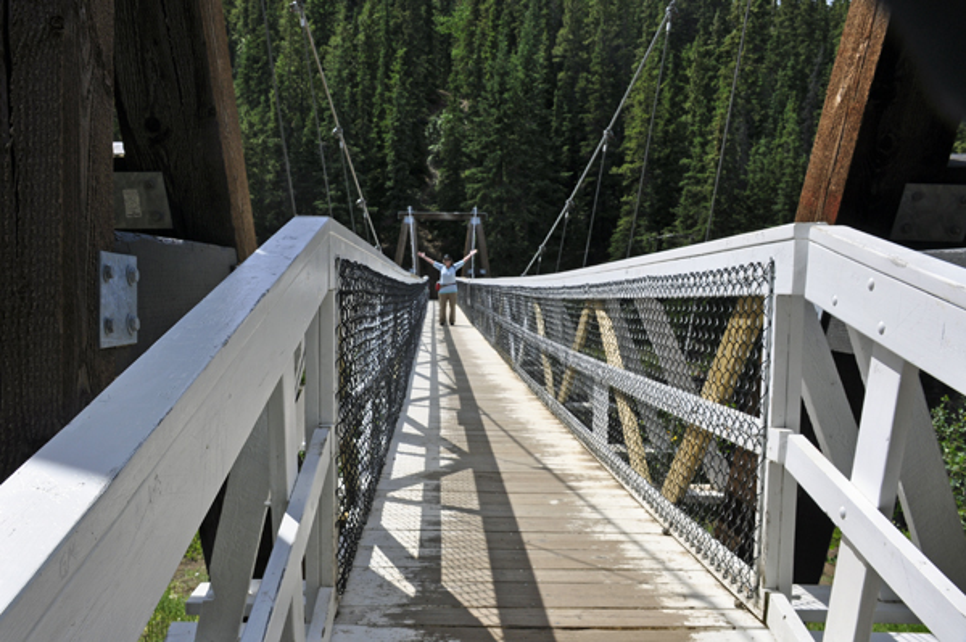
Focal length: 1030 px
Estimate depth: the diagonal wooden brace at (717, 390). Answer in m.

roughly 4.18 m

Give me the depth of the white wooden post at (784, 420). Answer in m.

roughly 3.49 m

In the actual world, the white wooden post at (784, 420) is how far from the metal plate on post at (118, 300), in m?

roughly 2.17 m

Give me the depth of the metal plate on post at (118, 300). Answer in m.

roughly 2.94 m

